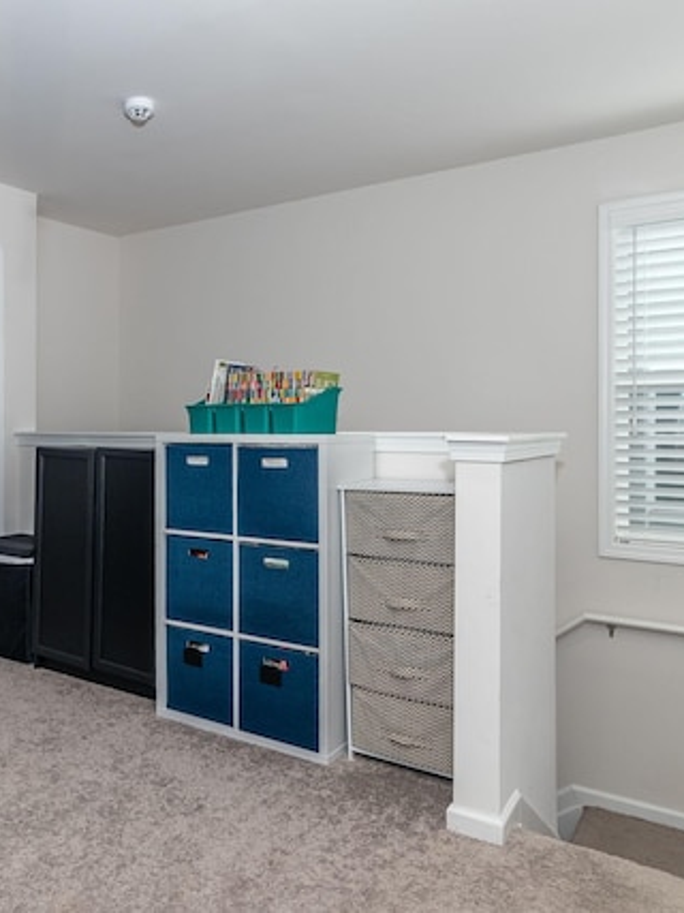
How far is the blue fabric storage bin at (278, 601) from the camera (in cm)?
278.7
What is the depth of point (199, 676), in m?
3.00
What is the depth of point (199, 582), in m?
3.00
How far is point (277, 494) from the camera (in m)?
2.78
